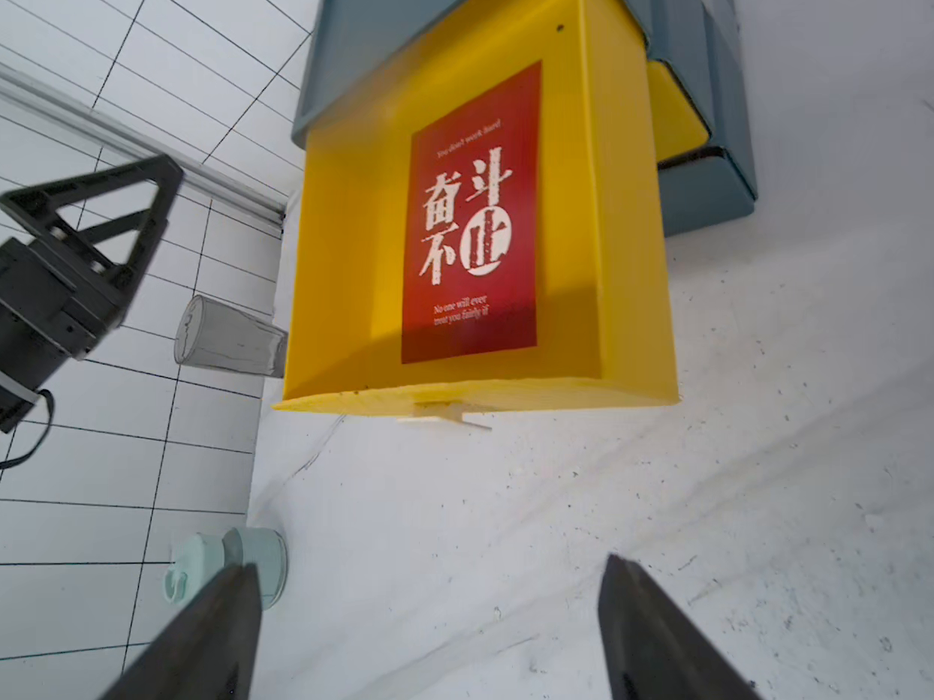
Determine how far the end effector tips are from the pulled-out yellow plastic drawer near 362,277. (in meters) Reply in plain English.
0.239 m, roughly.

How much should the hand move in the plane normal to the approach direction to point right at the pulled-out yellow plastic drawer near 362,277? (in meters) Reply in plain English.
You'd move 0.044 m to the left and 0.041 m down.

